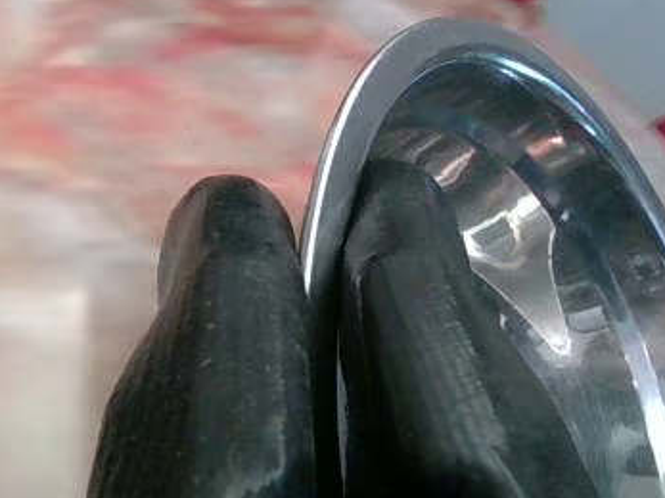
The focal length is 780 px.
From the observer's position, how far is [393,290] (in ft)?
0.232

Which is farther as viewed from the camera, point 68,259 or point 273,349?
point 68,259

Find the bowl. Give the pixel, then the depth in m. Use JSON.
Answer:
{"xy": [529, 272], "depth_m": 0.184}

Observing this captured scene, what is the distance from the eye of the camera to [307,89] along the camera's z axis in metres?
0.438

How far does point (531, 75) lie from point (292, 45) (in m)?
0.346

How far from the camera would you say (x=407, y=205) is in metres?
0.085

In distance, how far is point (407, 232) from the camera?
0.262ft

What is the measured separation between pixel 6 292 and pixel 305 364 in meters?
0.181

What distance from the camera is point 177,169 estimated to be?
12.22 inches

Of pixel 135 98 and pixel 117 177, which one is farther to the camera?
pixel 135 98

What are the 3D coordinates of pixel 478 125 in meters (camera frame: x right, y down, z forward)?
(0.029, -0.025, 0.158)

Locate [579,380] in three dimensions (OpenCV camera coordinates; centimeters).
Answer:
(5.7, 3.0, 19.0)

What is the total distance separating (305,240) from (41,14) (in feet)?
1.025

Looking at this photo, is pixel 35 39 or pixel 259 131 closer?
pixel 35 39

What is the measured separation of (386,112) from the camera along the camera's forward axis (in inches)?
4.00

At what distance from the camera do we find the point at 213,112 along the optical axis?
0.362 meters

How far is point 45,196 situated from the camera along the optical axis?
10.14 inches
